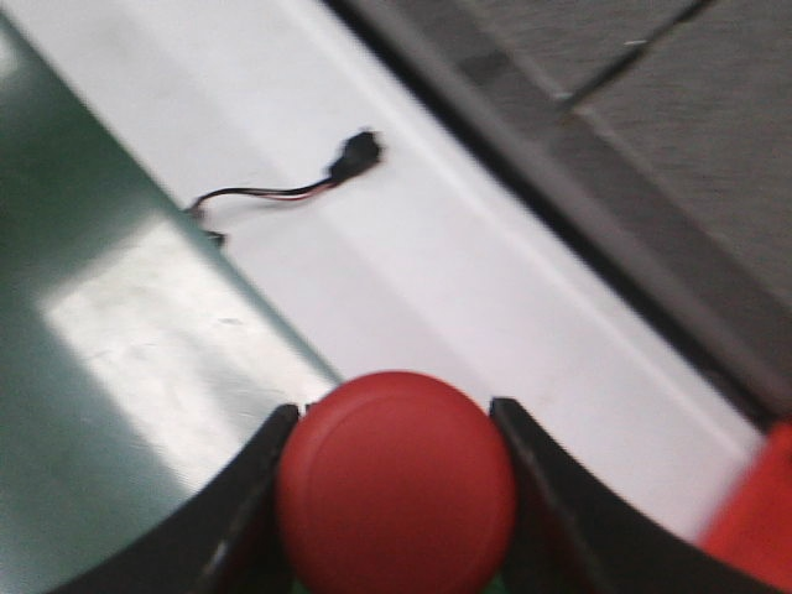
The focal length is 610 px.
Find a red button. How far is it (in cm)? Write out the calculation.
Position in the image: (397, 479)
Endpoints: (277, 482), (514, 482)
Size in the image = 514 - 277 = 237 px
Physical size ≈ 3.5 cm
Depth = focal length × physical size / size in the image = 610 × 3.5 / 237 = 9.0 cm
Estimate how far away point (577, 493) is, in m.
0.081
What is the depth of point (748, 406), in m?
0.364
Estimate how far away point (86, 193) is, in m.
0.271
